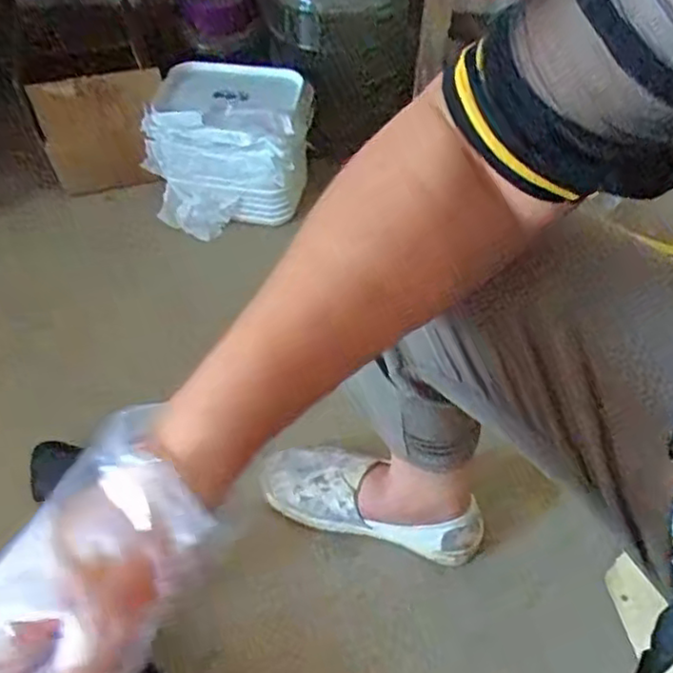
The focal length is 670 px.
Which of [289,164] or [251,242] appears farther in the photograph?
[251,242]

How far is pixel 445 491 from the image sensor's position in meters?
0.650

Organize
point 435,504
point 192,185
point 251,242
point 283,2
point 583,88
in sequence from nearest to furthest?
point 583,88 → point 435,504 → point 283,2 → point 192,185 → point 251,242

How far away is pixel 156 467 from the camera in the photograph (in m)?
0.257

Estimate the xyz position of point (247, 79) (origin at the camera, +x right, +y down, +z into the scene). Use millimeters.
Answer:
(-125, -360, 936)

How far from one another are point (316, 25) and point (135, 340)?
0.575 metres

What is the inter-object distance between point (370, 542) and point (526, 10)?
1.886 ft

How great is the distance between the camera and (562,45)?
0.851ft

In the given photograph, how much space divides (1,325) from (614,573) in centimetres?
90.7

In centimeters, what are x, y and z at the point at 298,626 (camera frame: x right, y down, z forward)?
(-3.8, 29.2, 67.2)

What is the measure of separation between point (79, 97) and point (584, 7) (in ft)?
2.775

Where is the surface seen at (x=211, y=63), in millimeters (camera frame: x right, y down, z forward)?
(-177, -389, 950)

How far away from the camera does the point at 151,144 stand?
92.0 cm

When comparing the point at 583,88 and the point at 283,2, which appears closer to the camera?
the point at 583,88

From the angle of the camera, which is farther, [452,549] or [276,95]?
[276,95]

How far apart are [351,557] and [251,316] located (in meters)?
0.494

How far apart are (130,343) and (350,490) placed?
58.5 cm

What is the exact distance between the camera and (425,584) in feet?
2.302

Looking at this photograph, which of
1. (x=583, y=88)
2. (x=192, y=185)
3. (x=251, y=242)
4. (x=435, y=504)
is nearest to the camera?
(x=583, y=88)

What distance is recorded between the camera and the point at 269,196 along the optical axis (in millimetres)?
958

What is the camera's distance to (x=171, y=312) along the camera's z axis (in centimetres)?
111.5

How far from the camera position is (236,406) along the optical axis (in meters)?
0.281

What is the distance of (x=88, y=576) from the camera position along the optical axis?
0.244 metres
